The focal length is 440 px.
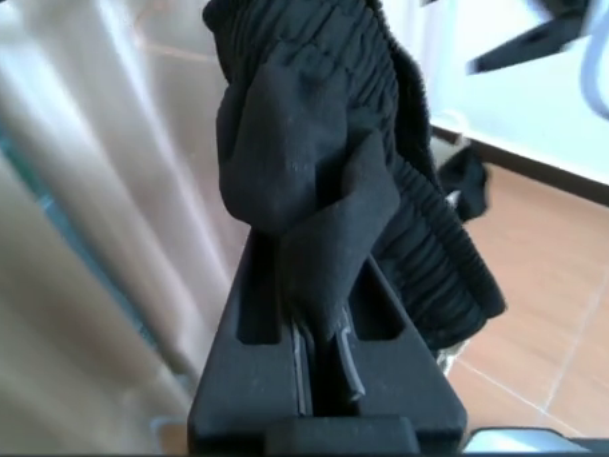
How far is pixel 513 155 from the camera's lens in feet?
5.871

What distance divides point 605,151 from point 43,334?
1.752 m

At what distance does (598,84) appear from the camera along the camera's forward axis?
142.1 centimetres

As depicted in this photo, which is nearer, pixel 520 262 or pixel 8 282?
pixel 8 282

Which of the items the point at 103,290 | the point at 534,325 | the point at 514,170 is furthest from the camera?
the point at 514,170

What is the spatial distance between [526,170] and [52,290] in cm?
170.7

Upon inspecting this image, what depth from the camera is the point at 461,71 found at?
5.662 ft

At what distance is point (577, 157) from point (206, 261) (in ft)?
4.494

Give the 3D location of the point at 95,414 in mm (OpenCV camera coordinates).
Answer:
(-539, 481, 1069)

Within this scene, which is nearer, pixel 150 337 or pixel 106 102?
pixel 106 102

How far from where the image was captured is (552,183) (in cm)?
174.0

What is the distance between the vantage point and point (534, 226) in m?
1.634

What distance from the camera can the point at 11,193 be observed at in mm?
649

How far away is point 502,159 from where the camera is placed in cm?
183.0

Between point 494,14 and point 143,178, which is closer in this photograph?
point 143,178

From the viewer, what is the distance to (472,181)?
4.526 feet

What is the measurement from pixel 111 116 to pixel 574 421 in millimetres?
1329

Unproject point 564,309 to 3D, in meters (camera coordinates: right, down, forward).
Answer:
(0.792, 0.249, 1.397)

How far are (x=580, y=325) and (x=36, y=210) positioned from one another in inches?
57.79

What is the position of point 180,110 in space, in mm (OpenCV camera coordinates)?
(-236, -225, 809)

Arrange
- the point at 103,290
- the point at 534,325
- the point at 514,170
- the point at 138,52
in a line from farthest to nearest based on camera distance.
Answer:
1. the point at 514,170
2. the point at 534,325
3. the point at 103,290
4. the point at 138,52

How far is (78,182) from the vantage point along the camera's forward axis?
2.401 ft

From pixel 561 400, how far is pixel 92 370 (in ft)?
4.012
